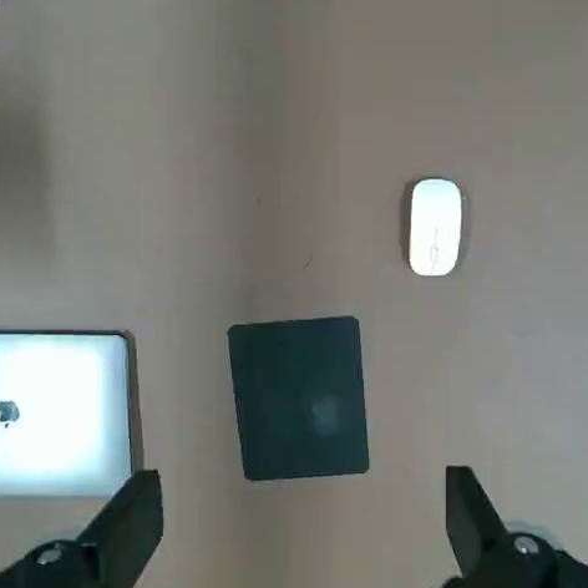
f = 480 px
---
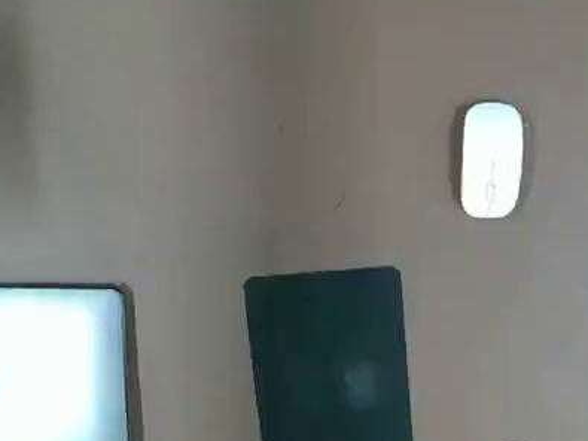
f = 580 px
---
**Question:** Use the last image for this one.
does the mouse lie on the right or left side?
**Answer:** Right.

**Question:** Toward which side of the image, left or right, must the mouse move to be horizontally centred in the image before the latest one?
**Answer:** Left.

